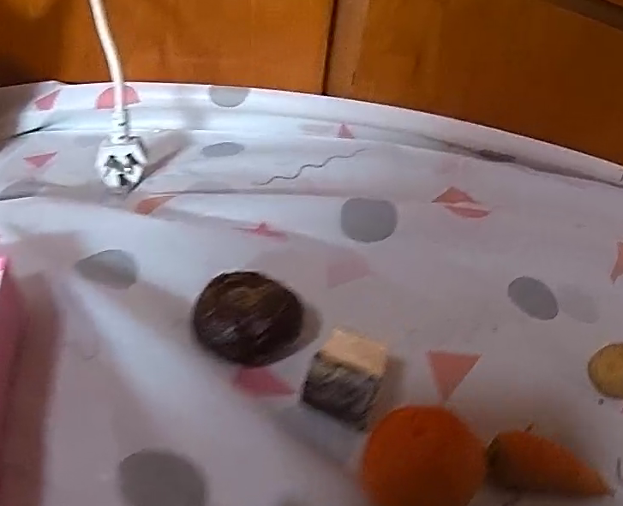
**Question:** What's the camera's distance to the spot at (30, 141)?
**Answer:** 385 mm.

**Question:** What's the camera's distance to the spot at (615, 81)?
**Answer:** 384 mm.

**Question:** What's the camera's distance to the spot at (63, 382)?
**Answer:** 185 mm.

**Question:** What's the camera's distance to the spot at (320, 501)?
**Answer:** 156 mm.

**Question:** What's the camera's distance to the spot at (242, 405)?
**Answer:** 183 mm.

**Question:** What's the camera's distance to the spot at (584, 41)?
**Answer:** 372 mm.

